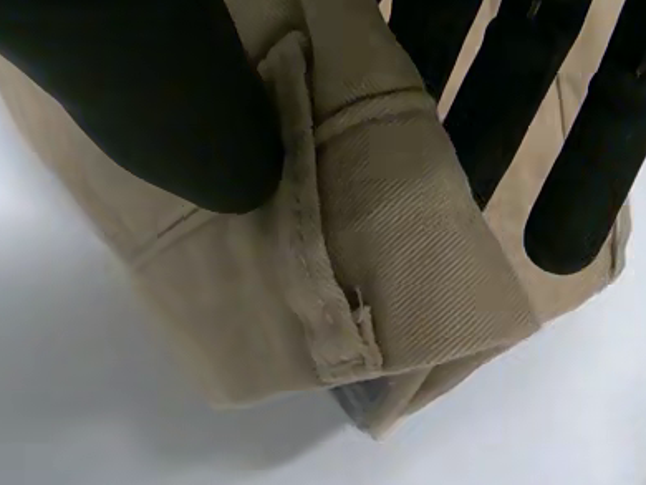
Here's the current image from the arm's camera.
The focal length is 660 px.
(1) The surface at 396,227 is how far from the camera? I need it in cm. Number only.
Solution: 10.2
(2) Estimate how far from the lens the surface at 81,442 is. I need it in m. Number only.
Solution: 0.216
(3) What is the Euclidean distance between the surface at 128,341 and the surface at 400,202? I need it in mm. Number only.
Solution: 159
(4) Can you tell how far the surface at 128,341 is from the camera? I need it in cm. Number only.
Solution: 23.2
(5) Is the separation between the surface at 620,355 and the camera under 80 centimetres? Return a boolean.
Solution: true
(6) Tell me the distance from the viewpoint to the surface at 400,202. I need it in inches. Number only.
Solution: 4.0
